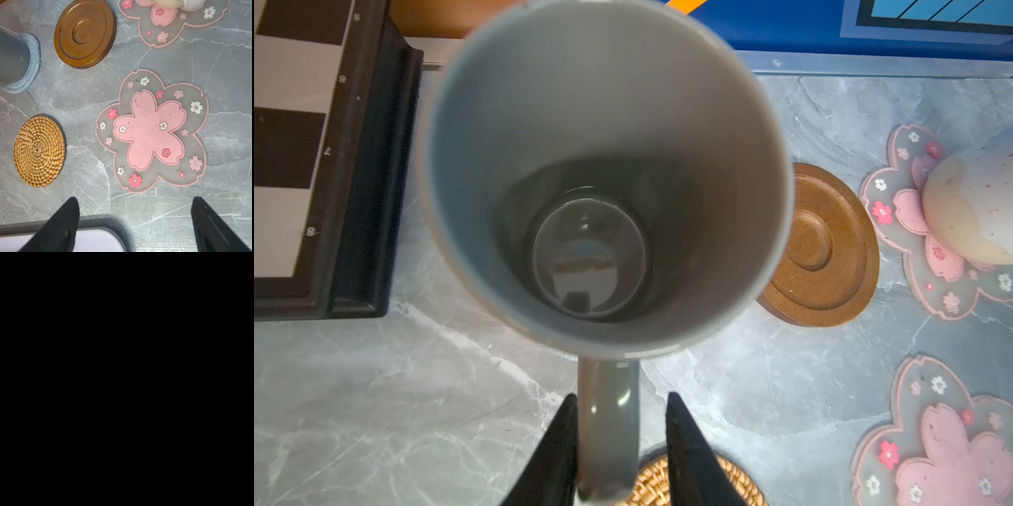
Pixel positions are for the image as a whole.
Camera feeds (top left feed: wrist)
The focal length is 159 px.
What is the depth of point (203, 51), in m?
0.202
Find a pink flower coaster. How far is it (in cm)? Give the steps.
Position in the image: (171, 25)
Edges: (120, 12), (225, 12)
Size in the image = 225 − 120 = 105 px
Actual size ≈ 14.3 cm
Depth = focal length × actual size ÷ size in the image = 159 × 14.3 ÷ 105 = 21.7 cm
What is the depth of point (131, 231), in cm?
20.9
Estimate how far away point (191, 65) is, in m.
0.205
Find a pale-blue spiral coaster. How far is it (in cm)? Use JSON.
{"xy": [33, 57], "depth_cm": 28.3}
